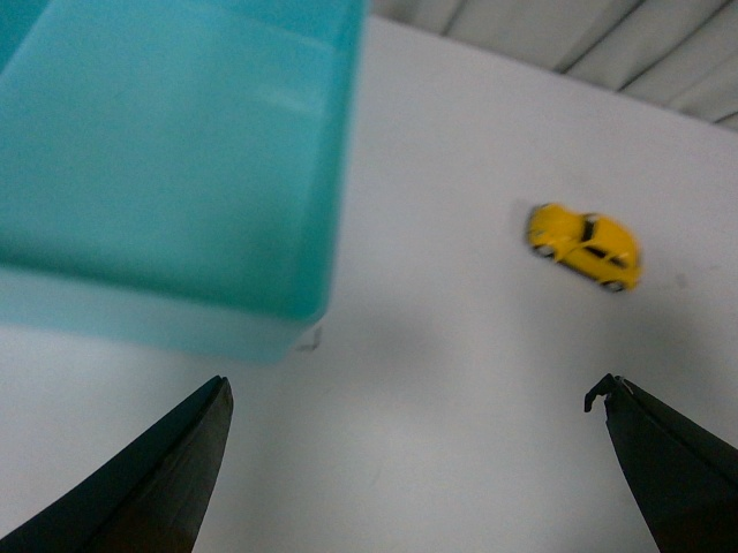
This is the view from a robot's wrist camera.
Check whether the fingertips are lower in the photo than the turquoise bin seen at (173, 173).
Yes.
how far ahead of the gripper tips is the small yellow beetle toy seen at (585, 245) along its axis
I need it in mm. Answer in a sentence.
The fingertips would come level with the small yellow beetle toy seen at (585, 245) after a forward move of 261 millimeters.
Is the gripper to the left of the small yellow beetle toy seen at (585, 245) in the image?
yes
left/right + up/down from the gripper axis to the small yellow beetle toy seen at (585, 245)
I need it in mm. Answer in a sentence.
In gripper coordinates, pointing the fingers straight at the small yellow beetle toy seen at (585, 245) calls for a shift of 168 millimeters right and 91 millimeters down.
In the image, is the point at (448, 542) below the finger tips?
Yes.
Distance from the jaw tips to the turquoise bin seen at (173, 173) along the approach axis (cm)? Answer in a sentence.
Looking down the gripper's axis, the fingertips are behind the turquoise bin seen at (173, 173) by 24.7 centimeters.
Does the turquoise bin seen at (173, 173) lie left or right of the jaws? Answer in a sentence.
For alignment with the turquoise bin seen at (173, 173), the direction of travel is left.
